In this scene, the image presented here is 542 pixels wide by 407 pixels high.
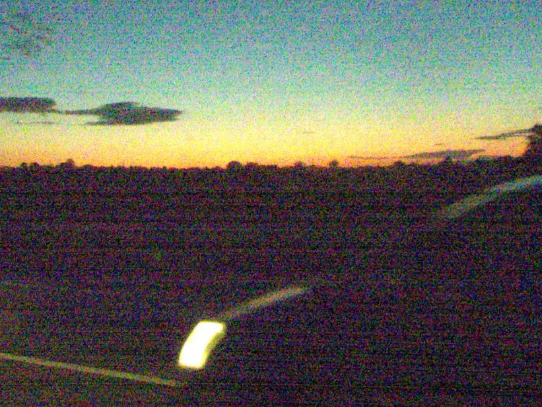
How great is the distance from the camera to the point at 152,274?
1224 cm

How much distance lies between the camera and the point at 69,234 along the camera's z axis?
51.0 feet

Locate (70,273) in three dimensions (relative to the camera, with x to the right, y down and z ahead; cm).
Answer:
(-390, 132, 1213)

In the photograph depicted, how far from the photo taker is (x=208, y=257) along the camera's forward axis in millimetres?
14347

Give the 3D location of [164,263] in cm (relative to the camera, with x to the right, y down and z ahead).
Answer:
(-239, 128, 1427)

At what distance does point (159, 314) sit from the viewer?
8188 mm

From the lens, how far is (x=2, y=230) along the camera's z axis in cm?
1651

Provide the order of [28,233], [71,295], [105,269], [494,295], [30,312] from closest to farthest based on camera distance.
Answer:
[494,295] < [30,312] < [71,295] < [105,269] < [28,233]

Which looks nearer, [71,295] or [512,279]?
[512,279]

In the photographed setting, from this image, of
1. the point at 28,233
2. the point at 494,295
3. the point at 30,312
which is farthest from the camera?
the point at 28,233

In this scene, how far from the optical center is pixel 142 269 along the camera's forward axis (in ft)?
43.0

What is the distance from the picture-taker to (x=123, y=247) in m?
15.2

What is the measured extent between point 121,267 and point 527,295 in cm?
1130

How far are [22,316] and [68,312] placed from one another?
0.60 meters

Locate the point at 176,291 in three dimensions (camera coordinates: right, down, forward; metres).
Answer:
(-1.51, 1.35, 10.19)

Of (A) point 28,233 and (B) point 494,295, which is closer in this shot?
(B) point 494,295

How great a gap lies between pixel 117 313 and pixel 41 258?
7474 millimetres

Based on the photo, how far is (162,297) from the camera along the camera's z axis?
9.60m

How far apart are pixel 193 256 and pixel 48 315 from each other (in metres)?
6.52

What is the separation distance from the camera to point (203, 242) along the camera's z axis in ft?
50.8

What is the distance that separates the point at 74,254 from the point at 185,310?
7.60m

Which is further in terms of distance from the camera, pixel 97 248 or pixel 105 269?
pixel 97 248

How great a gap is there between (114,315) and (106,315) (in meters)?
0.10
